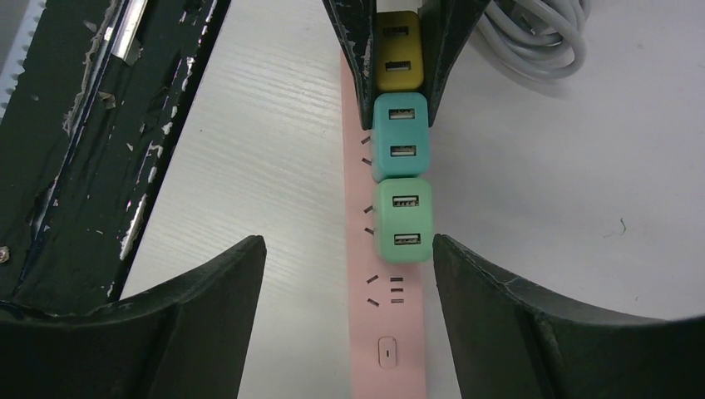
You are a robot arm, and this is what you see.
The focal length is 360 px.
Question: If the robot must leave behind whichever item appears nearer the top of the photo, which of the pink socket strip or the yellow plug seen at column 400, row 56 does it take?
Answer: The pink socket strip

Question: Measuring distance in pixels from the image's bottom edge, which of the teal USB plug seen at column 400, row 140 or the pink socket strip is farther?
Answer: The teal USB plug

